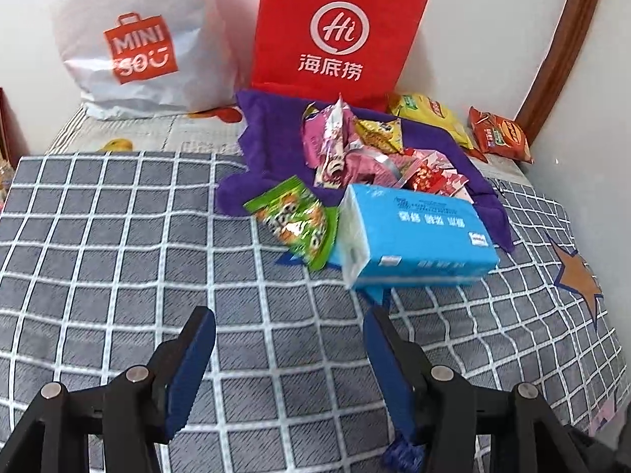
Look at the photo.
[request] Starting at the blue tissue pack in the picture, which direction, left or right, leads horizontally to the green snack packet at <289, 209>?
a. right
b. left
[reply] b
[request] In which direction, leftward or rightward from the camera, would a sideways sweep of the green snack packet at <289, 209> bring it into contact with the blue tissue pack?
a. rightward
b. leftward
[reply] a
